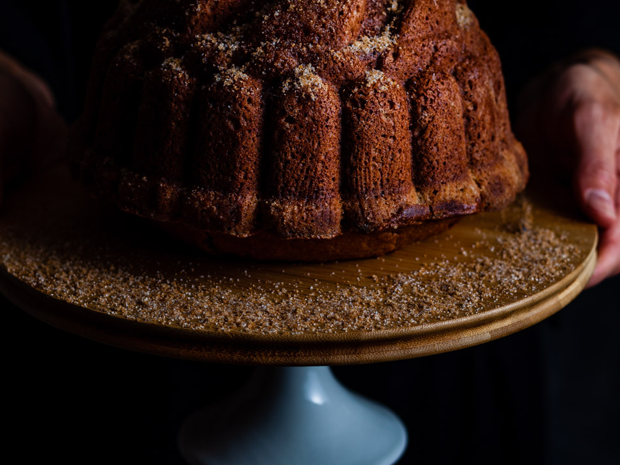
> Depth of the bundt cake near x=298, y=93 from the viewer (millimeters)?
614 millimeters
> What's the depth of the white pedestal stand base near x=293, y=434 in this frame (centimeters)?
69.7 centimeters
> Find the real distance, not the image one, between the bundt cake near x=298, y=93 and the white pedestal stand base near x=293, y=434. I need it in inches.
7.8 inches
